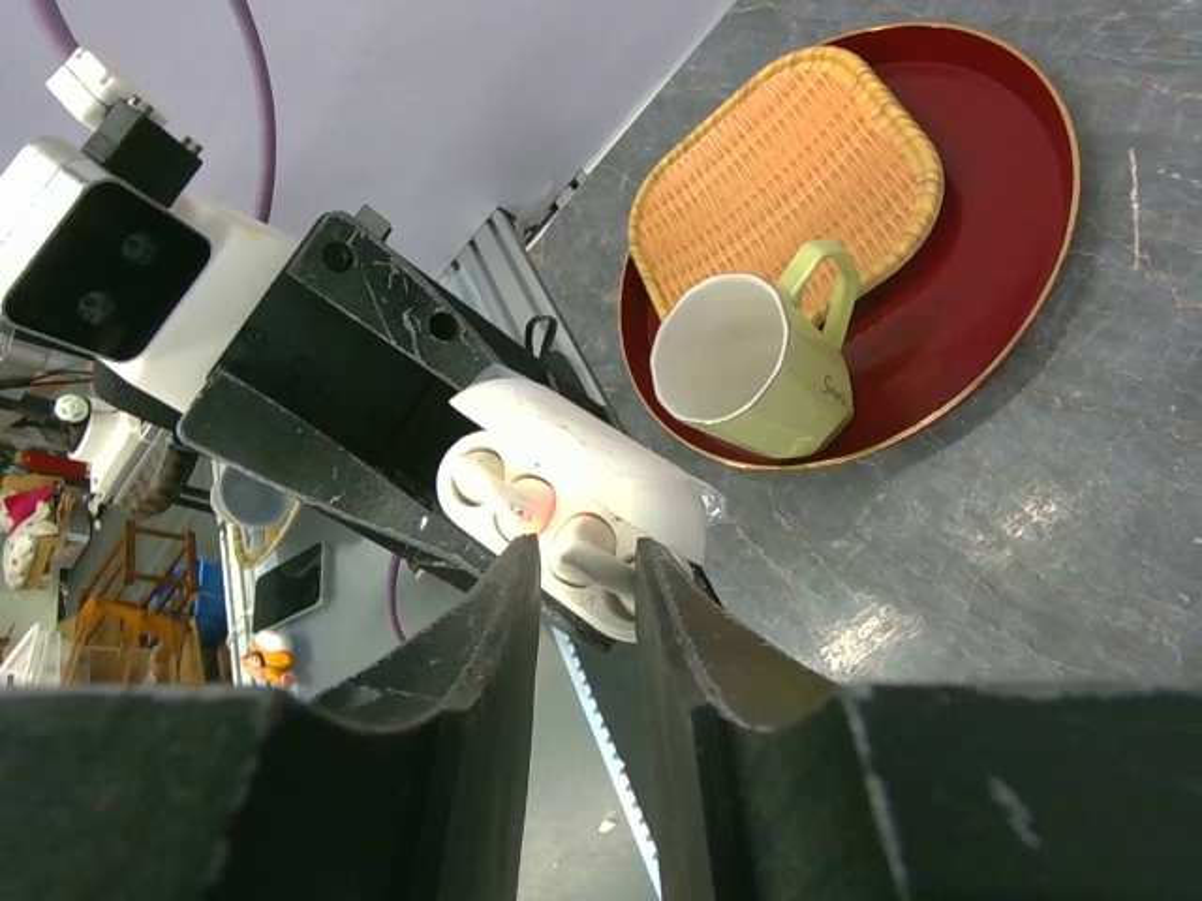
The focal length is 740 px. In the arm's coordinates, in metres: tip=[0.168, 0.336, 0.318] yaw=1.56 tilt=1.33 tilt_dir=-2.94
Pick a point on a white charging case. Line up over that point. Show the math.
White charging case: at (607, 477)
Going straight down, the gripper lands at: (606, 560)
Error right in the image ≈ 0.009 m
Error up in the image ≈ 0.013 m
Image right, in the arm's axes = (cos(yaw), sin(yaw)) = (cos(1.56), sin(1.56)) = (0.011, 1.000)
Image up, in the arm's axes = (-sin(yaw), cos(yaw)) = (-1.000, 0.011)
Move = error right × image right + error up × image up = 0.009 × (0.011, 1.000) + 0.013 × (-1.000, 0.011) = (-0.013, 0.009) m
New position = tip + move = (0.168, 0.336) + (-0.013, 0.009) = (0.155, 0.345) m
Distance to move = √((-0.013)² + 0.009²) = 0.016 m
Lined up already (within 0.02 m)? 0.016 < 0.02, so yes
